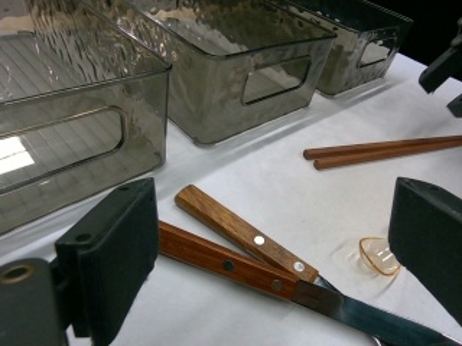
The overall length of the riveted wooden handle @ (192, 199) works out to 95 mm.
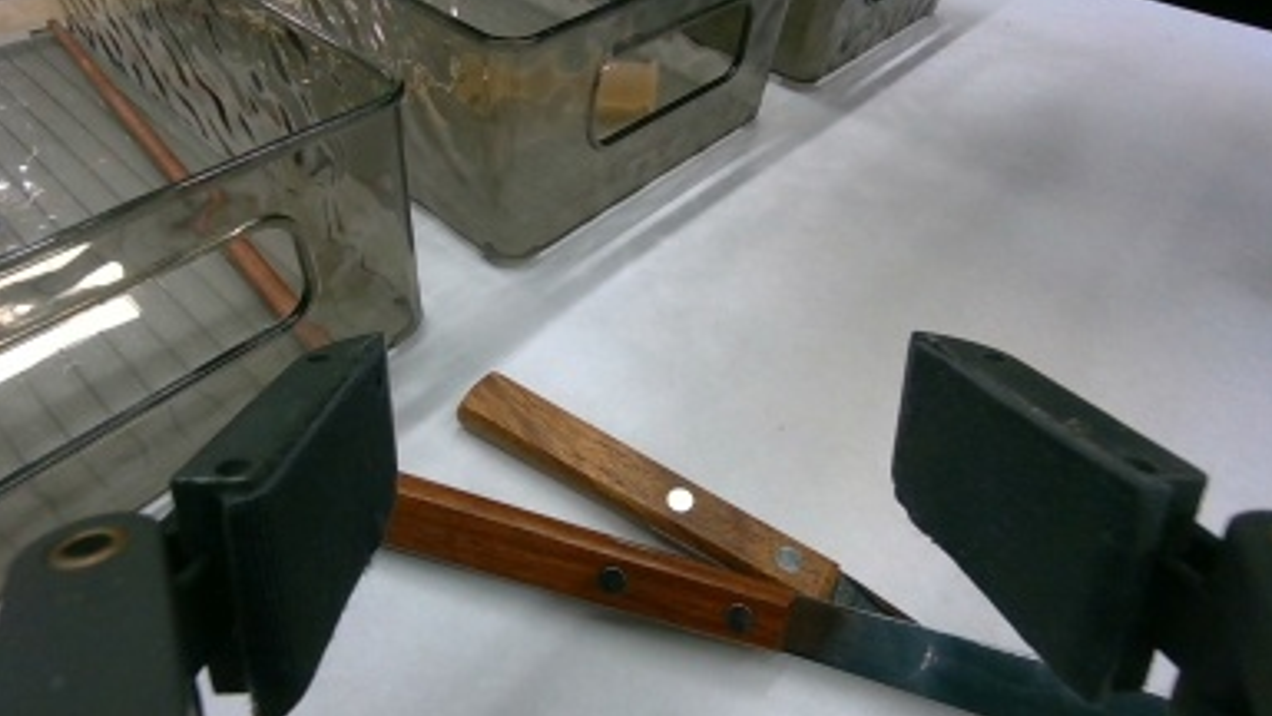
The overall length of the wooden handle @ (558, 442) works out to 98 mm.
